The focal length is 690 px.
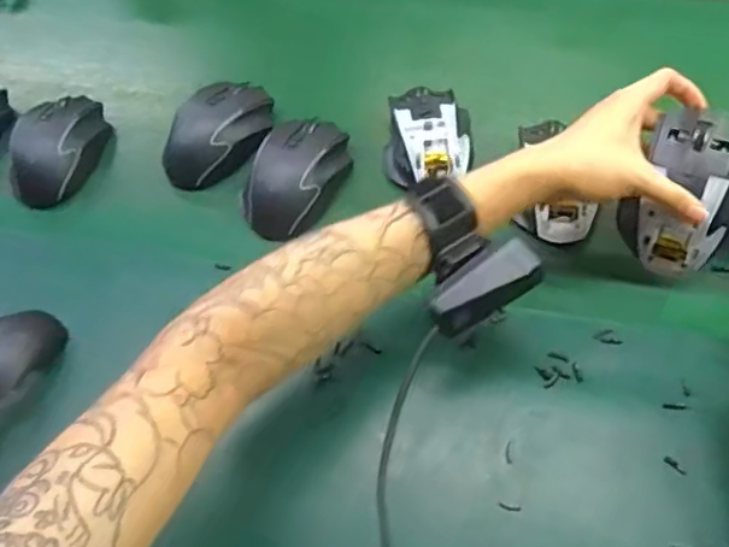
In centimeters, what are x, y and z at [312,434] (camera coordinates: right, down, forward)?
(-3.4, 10.6, 47.1)

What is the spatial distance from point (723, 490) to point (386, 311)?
0.235 metres

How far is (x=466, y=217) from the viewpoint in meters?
0.417

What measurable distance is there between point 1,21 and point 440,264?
66.1cm

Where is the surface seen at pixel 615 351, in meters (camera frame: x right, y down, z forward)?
(0.171, 0.052, 0.466)

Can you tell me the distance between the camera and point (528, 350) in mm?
472

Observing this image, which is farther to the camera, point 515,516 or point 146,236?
point 146,236

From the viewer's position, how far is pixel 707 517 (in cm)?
40.5

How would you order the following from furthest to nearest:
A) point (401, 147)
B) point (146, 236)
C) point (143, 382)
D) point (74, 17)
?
point (74, 17) → point (146, 236) → point (401, 147) → point (143, 382)

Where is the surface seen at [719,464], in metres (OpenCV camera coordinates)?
(0.217, 0.115, 0.421)

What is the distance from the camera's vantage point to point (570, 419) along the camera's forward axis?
1.459 feet

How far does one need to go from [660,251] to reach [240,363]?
0.998 ft

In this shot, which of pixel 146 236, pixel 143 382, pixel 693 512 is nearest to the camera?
pixel 143 382

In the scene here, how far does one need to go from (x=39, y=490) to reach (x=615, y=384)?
340 millimetres

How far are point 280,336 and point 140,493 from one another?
10.9cm

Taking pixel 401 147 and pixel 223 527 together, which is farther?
pixel 401 147

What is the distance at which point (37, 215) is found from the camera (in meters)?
0.594

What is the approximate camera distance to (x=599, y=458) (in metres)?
0.430

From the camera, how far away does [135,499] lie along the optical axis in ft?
0.981

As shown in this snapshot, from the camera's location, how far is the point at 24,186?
587 mm

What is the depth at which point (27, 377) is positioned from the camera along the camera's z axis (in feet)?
1.643

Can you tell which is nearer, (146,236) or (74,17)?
(146,236)

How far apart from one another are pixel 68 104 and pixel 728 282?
0.578 m
